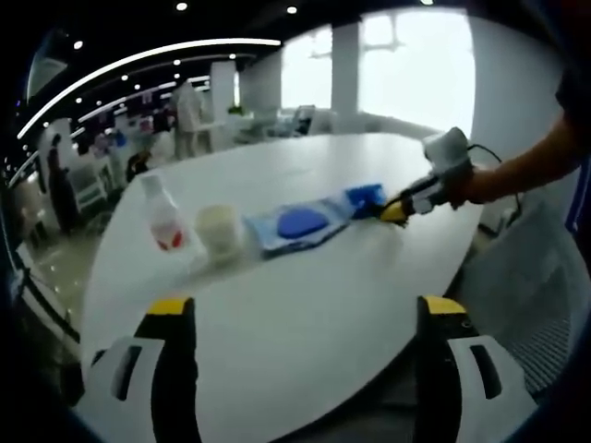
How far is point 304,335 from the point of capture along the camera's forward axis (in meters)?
0.209

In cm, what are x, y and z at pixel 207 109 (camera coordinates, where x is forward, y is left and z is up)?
(431.0, 263.1, 297.7)

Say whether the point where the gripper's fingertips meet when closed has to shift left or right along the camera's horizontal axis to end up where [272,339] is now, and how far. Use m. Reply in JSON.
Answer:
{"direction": "left", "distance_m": 0.034}

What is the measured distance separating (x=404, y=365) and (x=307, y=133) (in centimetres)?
256.6

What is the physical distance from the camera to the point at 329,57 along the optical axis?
260.5cm

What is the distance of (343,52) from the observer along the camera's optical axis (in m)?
2.283

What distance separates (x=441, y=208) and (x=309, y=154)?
0.624 meters

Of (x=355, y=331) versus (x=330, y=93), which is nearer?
(x=355, y=331)

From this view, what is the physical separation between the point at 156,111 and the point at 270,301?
3.282 meters

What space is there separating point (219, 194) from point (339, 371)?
1.727ft

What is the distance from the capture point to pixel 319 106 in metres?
3.268

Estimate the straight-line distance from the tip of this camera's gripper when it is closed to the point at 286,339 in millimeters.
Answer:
126

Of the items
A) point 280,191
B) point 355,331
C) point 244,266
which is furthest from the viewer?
point 280,191

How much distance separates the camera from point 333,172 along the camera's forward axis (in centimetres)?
68.8

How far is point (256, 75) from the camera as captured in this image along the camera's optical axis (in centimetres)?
452.4

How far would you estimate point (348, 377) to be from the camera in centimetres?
15.8

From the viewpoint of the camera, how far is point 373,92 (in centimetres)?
231.7

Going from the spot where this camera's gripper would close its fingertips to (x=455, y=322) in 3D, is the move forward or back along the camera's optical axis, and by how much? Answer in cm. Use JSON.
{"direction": "back", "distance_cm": 6.0}

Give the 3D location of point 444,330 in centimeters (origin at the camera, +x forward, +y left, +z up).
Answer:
(6.2, -6.6, -5.2)

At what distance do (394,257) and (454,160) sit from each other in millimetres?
198

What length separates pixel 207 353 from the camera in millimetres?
175

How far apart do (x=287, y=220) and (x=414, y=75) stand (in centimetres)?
266.8

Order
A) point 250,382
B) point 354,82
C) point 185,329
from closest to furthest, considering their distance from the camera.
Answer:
1. point 185,329
2. point 250,382
3. point 354,82

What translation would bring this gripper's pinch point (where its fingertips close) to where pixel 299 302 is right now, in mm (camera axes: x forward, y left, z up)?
(128, 2, -66)

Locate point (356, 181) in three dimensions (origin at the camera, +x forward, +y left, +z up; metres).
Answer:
(0.618, -0.176, 0.120)

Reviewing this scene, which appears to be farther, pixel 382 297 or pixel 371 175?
pixel 371 175

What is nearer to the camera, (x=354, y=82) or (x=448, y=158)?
(x=448, y=158)
